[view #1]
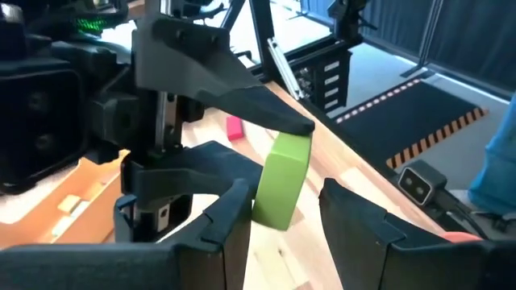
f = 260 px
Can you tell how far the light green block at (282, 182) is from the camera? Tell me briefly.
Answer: Looks like 9.1 cm.
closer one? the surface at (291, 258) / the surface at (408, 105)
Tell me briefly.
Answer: Should be the surface at (291, 258).
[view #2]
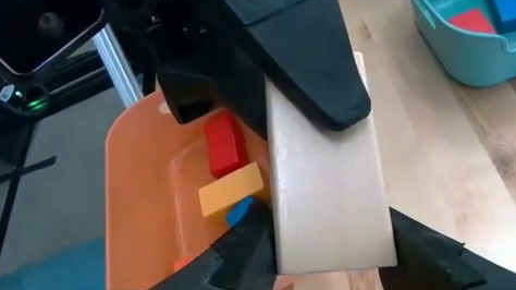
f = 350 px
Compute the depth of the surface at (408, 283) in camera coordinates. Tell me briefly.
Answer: Approximately 7.4 cm.
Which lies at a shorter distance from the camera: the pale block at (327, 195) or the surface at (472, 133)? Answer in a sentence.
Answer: It looks like the pale block at (327, 195) is nearer.
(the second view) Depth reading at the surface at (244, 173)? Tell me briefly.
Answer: 31.0 cm, roughly.
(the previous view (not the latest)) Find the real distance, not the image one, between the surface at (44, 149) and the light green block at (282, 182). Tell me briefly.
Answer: Roughly 10.3 cm.
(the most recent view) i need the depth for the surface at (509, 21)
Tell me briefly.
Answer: 29.5 cm or so.
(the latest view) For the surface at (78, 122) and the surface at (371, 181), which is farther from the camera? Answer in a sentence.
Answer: The surface at (78, 122) sits farther back.
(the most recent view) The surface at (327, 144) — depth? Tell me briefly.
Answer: Roughly 8.7 cm from the viewpoint.
